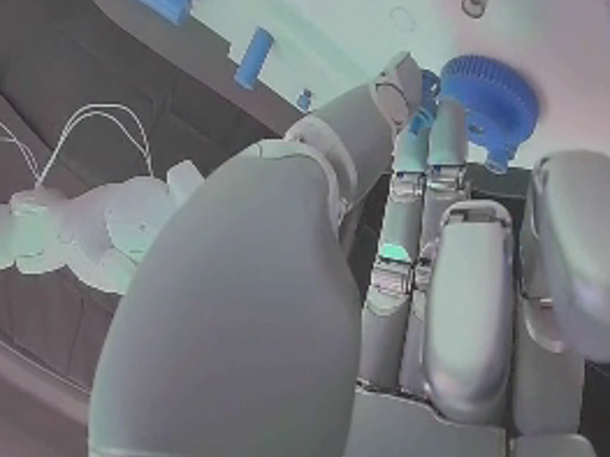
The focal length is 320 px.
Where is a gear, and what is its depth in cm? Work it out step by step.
Location: (485, 93)
Edges: (462, 57), (523, 141)
Size in pixels = √((523 − 462)² + (141 − 57)²) = 104 px
Real size ≈ 4.6 cm
Distance from the camera = focal length × real size ÷ size in pixels = 320 × 4.6 ÷ 104 = 14.2 cm
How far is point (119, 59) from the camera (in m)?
1.05
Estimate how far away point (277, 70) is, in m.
0.28
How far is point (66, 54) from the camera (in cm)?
97.5
